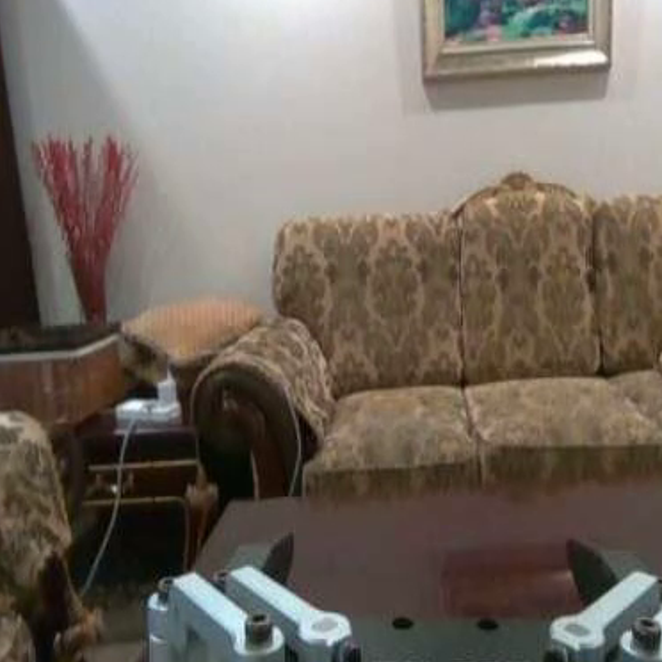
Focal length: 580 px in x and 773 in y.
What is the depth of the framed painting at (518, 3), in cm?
241.3
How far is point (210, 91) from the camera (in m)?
2.50
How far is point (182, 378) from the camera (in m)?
1.98
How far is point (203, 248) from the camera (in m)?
2.59
